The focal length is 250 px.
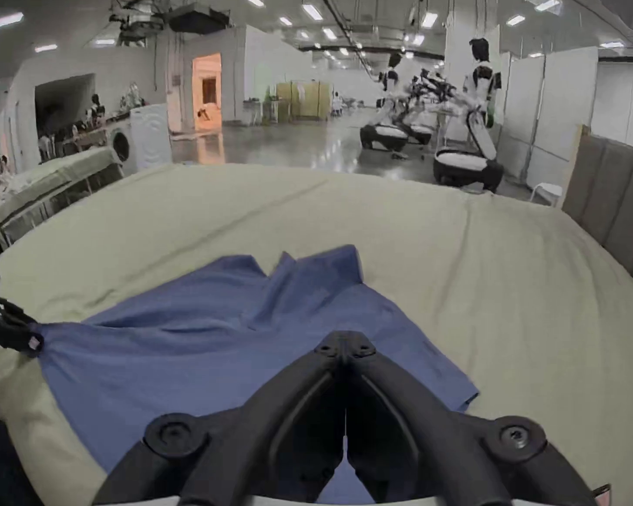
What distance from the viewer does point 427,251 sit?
45.0 centimetres

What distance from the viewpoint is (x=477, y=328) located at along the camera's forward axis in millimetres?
289

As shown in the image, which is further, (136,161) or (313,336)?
(136,161)

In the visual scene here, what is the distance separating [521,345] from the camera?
0.819 feet

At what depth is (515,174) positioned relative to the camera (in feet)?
7.959

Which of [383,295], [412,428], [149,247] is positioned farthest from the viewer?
[149,247]

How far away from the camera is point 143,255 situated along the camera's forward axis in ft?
1.432

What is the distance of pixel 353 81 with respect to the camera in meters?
6.144

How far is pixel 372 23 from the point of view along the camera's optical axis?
208.17 inches

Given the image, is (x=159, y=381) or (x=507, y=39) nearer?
(x=159, y=381)

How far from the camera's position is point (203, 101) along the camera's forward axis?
627.7 centimetres

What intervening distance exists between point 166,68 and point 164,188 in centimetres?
756.3

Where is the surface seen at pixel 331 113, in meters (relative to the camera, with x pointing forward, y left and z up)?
(6.617, -0.377, 4.161)

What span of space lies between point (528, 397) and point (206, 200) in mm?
811

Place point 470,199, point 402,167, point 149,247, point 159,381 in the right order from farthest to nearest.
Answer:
point 402,167
point 470,199
point 149,247
point 159,381

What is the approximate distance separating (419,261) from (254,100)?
733.8 cm

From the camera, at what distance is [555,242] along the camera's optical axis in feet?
1.499

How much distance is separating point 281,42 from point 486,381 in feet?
29.548

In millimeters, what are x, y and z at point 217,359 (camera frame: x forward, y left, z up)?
(271, 121, -130)

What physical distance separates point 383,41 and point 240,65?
4.444m

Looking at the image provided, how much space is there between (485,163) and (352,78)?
6.181 meters

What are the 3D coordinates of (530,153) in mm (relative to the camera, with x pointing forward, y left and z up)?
(2034, -2565, 1160)
